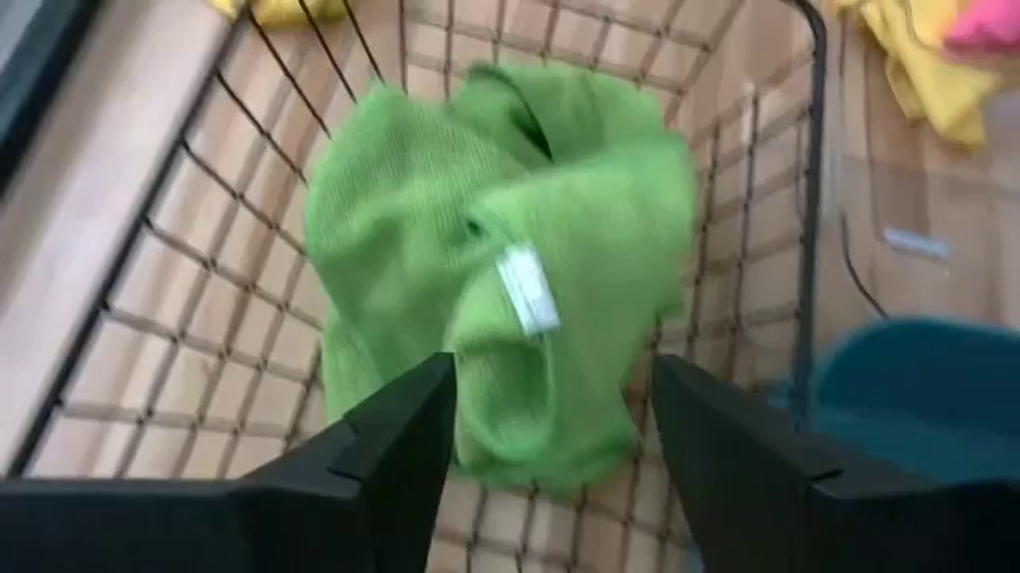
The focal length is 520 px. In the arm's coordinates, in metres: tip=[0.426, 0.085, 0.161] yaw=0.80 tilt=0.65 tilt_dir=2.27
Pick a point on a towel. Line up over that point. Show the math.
Towel: pixel (496, 223)
Where the gripper would land: (524, 410)
Gap right in the image: about -0.012 m
Gap up in the image: about 0.061 m
Image right, in the arm's axes = (cos(yaw), sin(yaw)) = (cos(0.80), sin(0.80)) = (0.697, 0.717)
Image up, in the arm's axes = (-sin(yaw), cos(yaw)) = (-0.717, 0.697)
Move = gap right * image right + gap up * image up = -0.012 * (0.697, 0.717) + 0.061 * (-0.717, 0.697) = (-0.052, 0.034) m
Goal = tip + move = (0.426, 0.085) + (-0.052, 0.034) = (0.374, 0.119) m
Distance to move = sqrt((-0.052)^2 + 0.034^2) = 0.062 m
Lined up to begin with (within 0.02 m)? 0.062 >= 0.02, so no
